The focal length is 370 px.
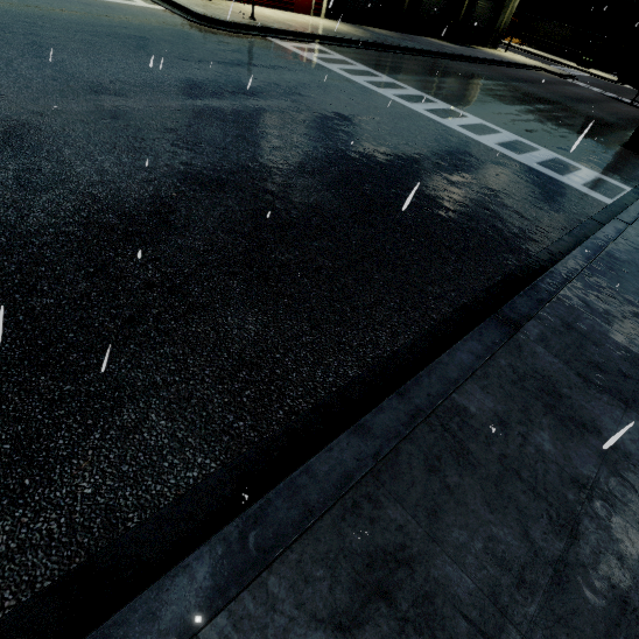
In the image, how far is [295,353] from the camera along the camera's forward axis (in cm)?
368

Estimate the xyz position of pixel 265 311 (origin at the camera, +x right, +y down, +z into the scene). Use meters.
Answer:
(-0.59, -0.07, 4.02)

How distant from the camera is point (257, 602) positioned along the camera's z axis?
1.96 metres

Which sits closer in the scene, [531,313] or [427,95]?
[531,313]

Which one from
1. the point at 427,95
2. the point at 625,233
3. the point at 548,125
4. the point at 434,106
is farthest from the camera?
the point at 548,125

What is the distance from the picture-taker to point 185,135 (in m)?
6.93

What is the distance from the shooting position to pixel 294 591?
80.0 inches

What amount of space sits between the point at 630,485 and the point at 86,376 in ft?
15.1

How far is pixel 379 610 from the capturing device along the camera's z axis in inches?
80.9

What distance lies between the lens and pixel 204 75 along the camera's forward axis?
32.8 feet

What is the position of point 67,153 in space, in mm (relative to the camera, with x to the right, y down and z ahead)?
(-3672, -2403, 5526)

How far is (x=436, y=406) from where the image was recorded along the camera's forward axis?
3.23 m

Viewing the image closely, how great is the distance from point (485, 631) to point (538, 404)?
82.2 inches

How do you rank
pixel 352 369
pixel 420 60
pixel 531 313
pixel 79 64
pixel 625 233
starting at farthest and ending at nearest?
pixel 420 60 → pixel 79 64 → pixel 625 233 → pixel 531 313 → pixel 352 369

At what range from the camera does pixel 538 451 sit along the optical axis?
3122 millimetres

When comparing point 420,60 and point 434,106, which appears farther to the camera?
point 420,60

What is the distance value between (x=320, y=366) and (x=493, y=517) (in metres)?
1.87

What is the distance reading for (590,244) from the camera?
6.71m

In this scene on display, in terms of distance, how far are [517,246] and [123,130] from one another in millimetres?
7121

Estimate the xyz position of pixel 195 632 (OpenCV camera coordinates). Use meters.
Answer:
(-0.62, 1.57, 1.81)

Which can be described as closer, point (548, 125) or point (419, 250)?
point (419, 250)

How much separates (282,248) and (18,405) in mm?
3237

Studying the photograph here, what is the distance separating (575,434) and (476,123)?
12985mm
